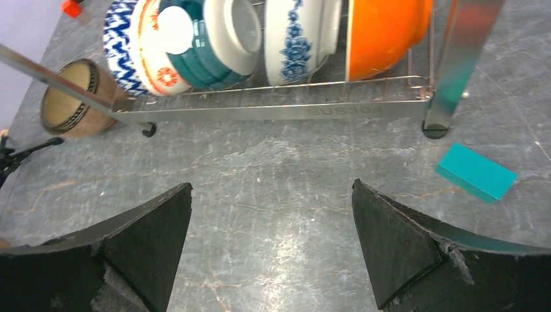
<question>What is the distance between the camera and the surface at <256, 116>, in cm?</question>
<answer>about 28.5 cm</answer>
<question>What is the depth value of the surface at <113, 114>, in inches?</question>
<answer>about 14.1 in</answer>
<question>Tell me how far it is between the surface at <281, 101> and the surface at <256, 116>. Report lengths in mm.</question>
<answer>about 75 mm</answer>
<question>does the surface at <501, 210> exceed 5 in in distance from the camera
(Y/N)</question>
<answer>Y</answer>
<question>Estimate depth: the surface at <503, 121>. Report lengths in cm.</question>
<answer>about 25.0 cm</answer>
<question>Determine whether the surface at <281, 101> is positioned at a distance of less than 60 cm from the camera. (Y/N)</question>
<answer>Y</answer>
